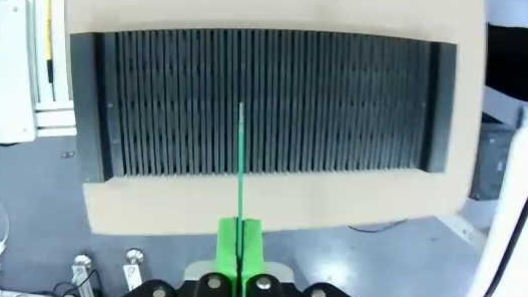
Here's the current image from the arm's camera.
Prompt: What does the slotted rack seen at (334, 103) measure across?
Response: Close to 17.5 cm.

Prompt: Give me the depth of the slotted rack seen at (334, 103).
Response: It's about 43.2 cm away.

